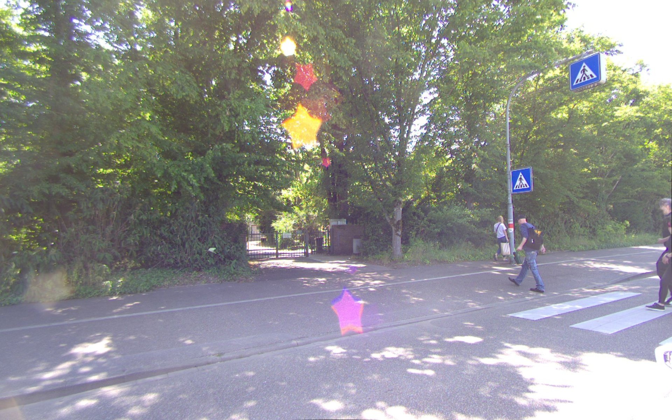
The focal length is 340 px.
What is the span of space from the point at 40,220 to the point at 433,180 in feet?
59.5

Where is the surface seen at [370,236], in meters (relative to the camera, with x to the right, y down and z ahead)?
(1.28, 0.95, 14.01)

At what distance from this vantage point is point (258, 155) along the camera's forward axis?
9.22m

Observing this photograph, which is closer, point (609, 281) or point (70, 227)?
point (70, 227)

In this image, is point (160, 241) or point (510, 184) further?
point (510, 184)

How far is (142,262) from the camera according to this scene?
9868mm

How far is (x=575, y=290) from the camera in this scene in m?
7.87

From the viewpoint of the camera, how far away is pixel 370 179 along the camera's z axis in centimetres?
1328

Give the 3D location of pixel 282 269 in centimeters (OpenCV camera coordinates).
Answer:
(-171, 167, 1047)

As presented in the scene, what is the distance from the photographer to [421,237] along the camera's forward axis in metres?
14.7

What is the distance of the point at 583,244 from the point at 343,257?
480 inches

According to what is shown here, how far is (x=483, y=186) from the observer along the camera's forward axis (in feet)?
48.4

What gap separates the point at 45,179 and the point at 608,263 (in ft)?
53.1

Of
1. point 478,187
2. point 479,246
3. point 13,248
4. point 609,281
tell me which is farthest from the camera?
point 478,187

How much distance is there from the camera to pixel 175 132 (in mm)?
9266

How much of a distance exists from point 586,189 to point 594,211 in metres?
3.12

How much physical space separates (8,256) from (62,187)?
1882 millimetres

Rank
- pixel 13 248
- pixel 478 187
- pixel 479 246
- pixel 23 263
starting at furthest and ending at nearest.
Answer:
pixel 478 187 → pixel 479 246 → pixel 13 248 → pixel 23 263

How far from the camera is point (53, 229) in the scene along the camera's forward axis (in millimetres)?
9373

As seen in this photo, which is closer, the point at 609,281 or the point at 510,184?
the point at 609,281

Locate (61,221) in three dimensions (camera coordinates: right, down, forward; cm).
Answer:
(-718, 22, 894)

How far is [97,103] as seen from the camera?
6869 mm

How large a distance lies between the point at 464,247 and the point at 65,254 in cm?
1247
